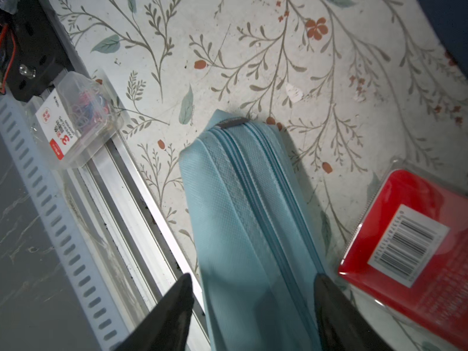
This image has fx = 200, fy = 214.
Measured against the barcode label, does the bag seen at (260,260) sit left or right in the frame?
left
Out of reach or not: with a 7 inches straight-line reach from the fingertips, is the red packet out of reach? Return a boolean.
false
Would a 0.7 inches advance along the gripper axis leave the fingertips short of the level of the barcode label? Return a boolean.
true
